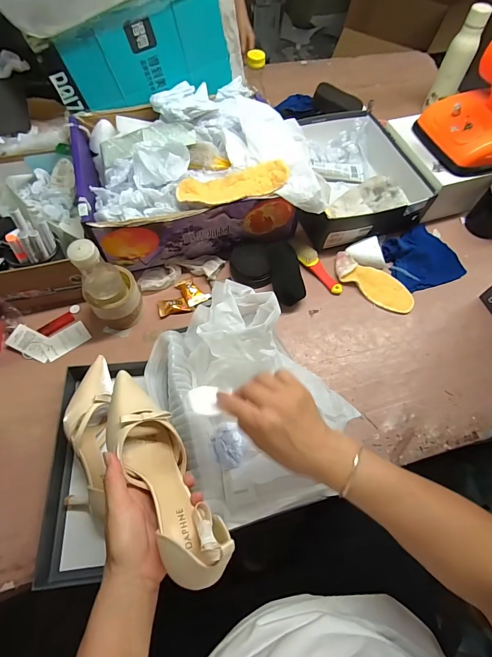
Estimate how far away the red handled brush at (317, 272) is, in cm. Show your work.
Opposite edges: (297, 246), (339, 295)
True size across the line of sight ≈ 13.3 cm
Size in pixels = √((339 - 297)² + (295 - 246)²) = 65 px
Focal length ≈ 340 px
Distance from the camera = focal length × true size / size in pixels = 340 × 13.3 / 65 = 69.6 cm
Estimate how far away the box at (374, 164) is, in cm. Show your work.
Opposite edges: (298, 210), (427, 210)
True size across the line of sight ≈ 29.1 cm
Size in pixels = 427 - 298 = 129 px
Distance from the camera = focal length × true size / size in pixels = 340 × 29.1 / 129 = 76.7 cm
